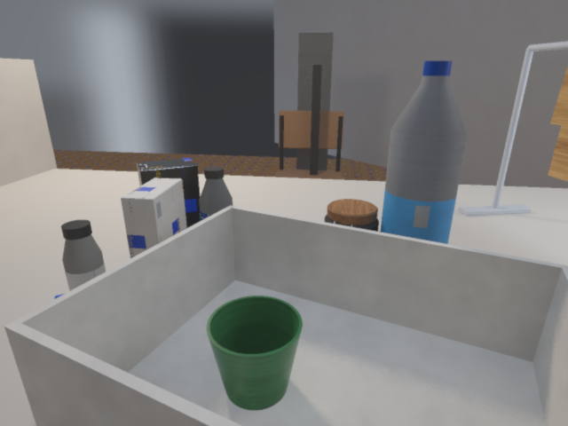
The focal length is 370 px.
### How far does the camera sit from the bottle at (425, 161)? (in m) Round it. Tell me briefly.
Estimated at 0.42 metres.

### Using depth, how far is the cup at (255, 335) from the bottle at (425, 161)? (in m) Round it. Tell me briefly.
0.27 metres

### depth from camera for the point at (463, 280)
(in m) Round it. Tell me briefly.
Somewhere near 0.40 metres.

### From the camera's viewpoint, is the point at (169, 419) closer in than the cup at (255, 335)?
yep

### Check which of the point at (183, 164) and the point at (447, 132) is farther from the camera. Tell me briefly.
The point at (183, 164) is the more distant one.

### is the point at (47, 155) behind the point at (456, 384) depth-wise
yep

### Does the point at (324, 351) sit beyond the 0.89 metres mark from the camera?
nope

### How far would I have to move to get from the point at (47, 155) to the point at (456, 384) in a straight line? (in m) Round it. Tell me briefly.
I get 1.29 metres.

